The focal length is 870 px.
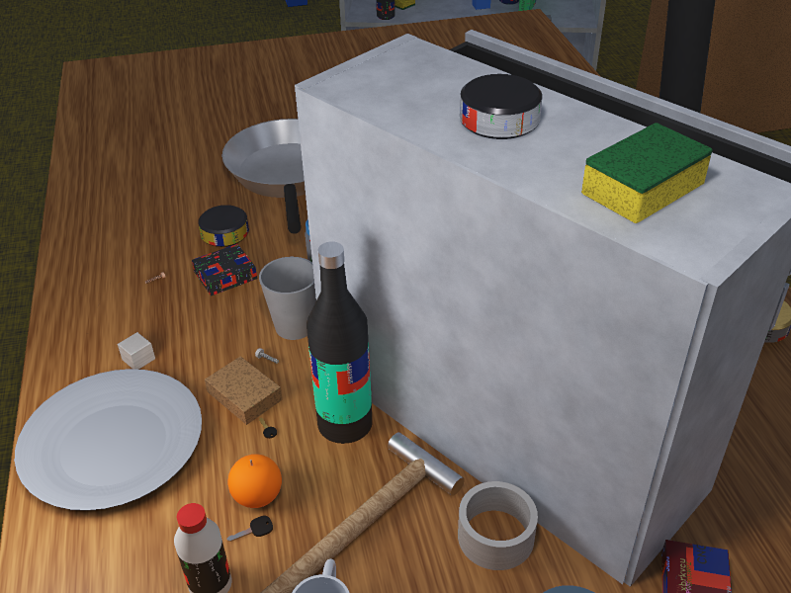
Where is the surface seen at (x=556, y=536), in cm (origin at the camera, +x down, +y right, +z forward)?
(29.2, 19.5, 106.3)

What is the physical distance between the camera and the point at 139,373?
125.5cm

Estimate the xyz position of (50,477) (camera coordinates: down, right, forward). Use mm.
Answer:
(235, -446, 1131)

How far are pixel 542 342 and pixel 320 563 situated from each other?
0.375m

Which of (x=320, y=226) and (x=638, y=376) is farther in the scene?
(x=320, y=226)

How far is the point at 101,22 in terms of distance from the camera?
12.331 ft

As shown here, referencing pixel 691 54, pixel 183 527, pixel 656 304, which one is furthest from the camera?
pixel 691 54

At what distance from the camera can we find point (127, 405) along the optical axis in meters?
1.233

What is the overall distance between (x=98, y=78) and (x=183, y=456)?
1.196 m

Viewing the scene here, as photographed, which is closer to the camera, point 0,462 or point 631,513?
point 631,513

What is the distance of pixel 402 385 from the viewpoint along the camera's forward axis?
1150mm

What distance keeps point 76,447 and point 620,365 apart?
74.2 centimetres

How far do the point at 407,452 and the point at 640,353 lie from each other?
0.416 meters

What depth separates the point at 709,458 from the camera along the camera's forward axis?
39.71 inches

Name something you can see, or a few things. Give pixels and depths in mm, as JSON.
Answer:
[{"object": "box", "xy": [224, 269], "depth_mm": 1426}, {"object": "cup", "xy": [289, 304], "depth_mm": 1277}]

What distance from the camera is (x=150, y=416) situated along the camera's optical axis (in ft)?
3.993

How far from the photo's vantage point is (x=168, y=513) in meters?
1.099

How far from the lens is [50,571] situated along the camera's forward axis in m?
1.039
